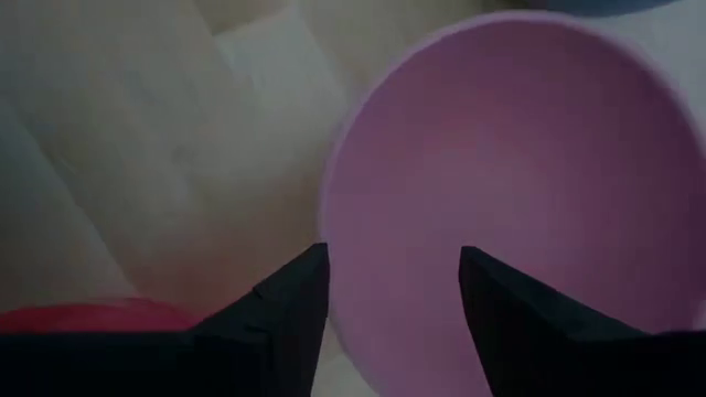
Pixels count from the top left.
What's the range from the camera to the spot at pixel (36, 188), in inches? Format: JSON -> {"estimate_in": 5.9}
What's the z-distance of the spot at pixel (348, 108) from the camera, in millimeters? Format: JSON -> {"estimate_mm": 183}
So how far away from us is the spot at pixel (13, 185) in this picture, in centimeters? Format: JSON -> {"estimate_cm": 14.7}
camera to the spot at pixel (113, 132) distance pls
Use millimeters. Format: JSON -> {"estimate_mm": 156}
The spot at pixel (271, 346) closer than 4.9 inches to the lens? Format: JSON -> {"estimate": true}
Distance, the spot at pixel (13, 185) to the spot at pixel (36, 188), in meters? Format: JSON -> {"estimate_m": 0.008}
